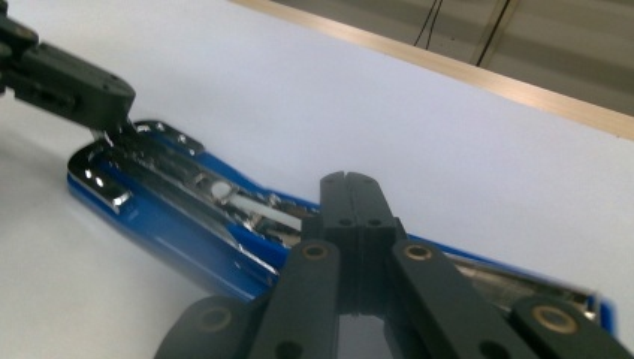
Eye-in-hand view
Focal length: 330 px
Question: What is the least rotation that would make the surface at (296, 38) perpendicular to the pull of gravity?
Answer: 0°

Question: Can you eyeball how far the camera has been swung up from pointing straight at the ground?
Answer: 45°

